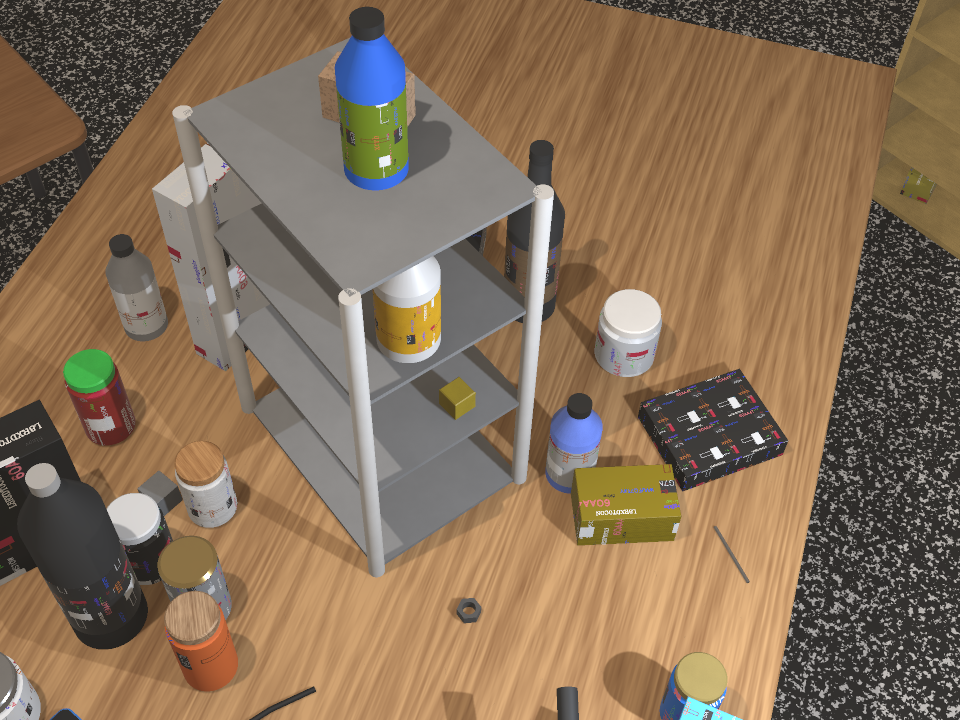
How far off is the box seen at x=625, y=504 from the jar seen at x=205, y=484, in feet? Reply in plain English. -> That's roughly 1.7 ft.
Which of the box seen at x=625, y=504 and point x=321, y=215 is the camera farther from? Reply in plain English. -> I think the box seen at x=625, y=504.
Camera-to-jar seen at x=205, y=484 range, in feet? Reply in plain English. -> 4.7 ft, roughly.
camera to the bottle seen at x=372, y=104 distance pls
Measure in feet. Reply in plain English. -> Close to 3.5 ft.
